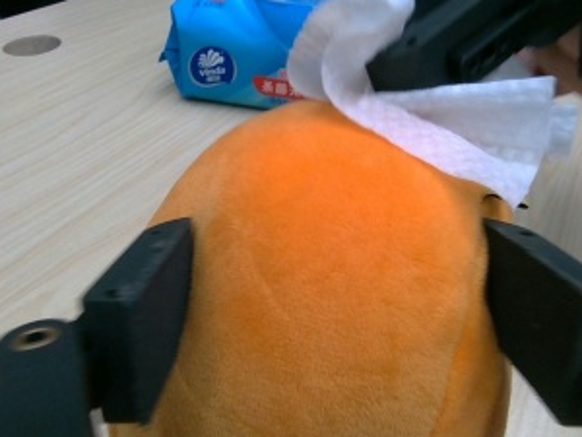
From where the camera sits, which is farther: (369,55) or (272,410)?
(369,55)

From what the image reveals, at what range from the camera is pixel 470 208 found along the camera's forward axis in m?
0.090

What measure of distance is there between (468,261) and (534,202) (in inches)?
8.19

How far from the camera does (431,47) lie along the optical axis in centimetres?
10.4

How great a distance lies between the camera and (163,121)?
30.8 cm

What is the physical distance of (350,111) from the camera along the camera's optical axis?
0.104 meters

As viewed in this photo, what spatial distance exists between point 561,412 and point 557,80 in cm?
14.6

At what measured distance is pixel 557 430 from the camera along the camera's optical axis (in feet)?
0.519

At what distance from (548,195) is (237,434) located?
0.849ft

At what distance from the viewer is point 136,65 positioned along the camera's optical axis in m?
0.373

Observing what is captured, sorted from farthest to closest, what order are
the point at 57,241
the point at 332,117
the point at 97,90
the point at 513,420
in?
1. the point at 97,90
2. the point at 57,241
3. the point at 513,420
4. the point at 332,117

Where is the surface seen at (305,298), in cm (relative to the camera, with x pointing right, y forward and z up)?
(0.3, 7.5, -1.4)

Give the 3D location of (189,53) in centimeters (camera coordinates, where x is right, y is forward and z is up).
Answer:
(-7.3, 30.0, 11.8)

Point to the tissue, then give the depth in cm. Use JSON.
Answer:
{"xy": [458, 117], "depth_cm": 10.7}

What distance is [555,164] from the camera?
283 millimetres

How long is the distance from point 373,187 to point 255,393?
44 millimetres

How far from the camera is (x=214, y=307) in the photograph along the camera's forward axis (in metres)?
0.080

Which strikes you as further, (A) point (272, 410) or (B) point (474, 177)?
(B) point (474, 177)
